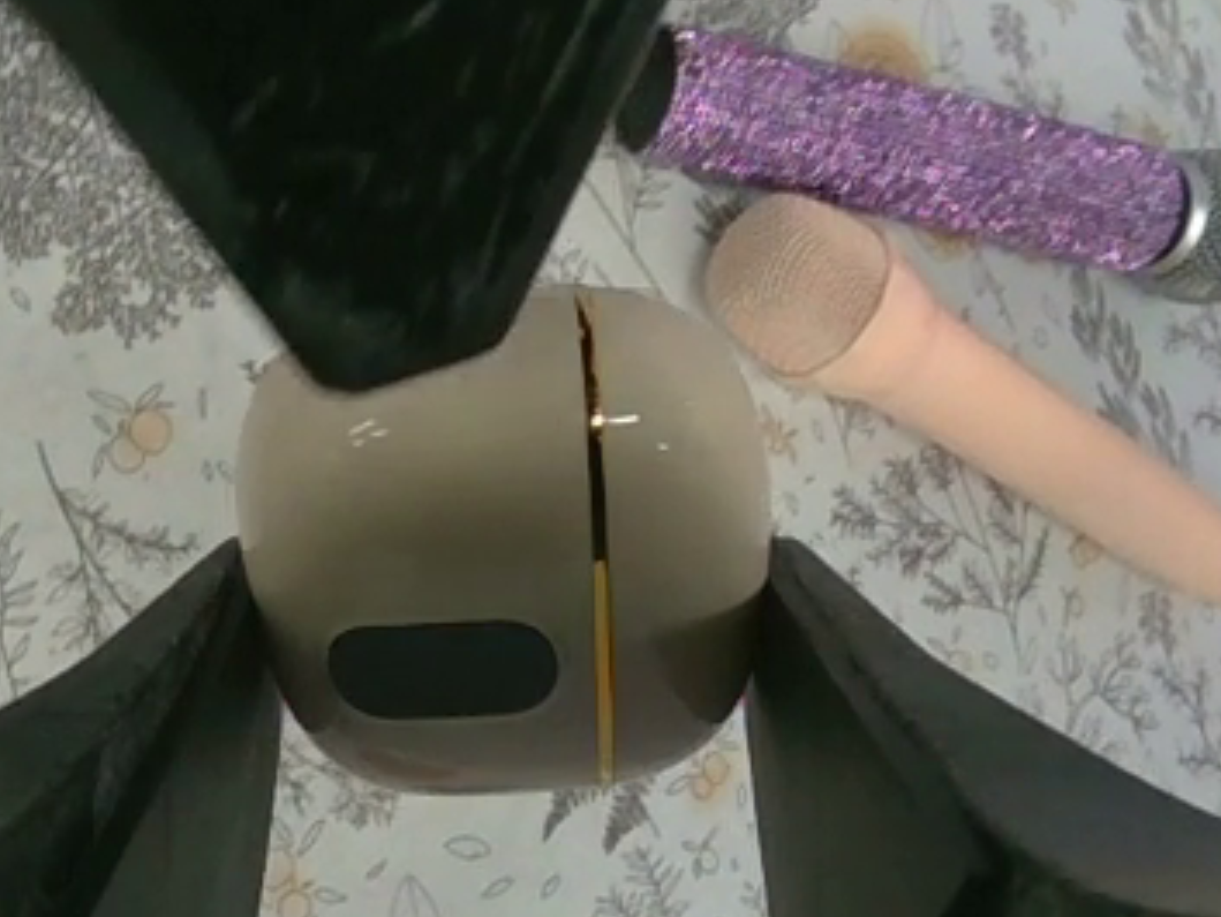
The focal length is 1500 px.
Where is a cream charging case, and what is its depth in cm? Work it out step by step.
Pixel: (499, 510)
Edges: (258, 599), (767, 497)
Span in the image = sqrt((767 - 258)**2 + (599 - 497)**2) = 519 px
Actual span ~ 4.2 cm
Distance = focal length * actual span / span in the image = 1500 * 4.2 / 519 = 12.1 cm
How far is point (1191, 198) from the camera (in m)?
0.461
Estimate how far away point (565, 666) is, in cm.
12.3
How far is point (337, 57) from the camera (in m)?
0.074
